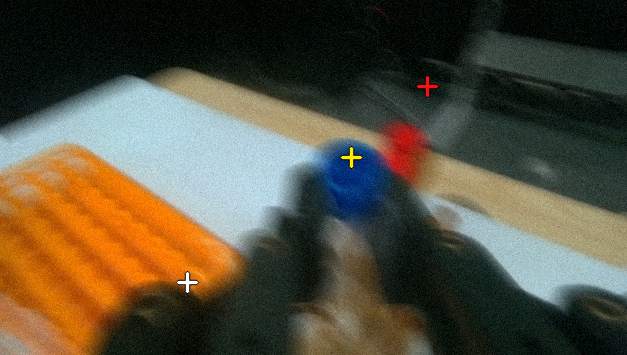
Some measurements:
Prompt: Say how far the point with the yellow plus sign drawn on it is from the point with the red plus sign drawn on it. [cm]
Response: Around 192.5 cm

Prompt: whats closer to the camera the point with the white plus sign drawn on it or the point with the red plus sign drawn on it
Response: The point with the white plus sign drawn on it

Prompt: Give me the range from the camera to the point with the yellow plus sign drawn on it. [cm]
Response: Around 8.5 cm

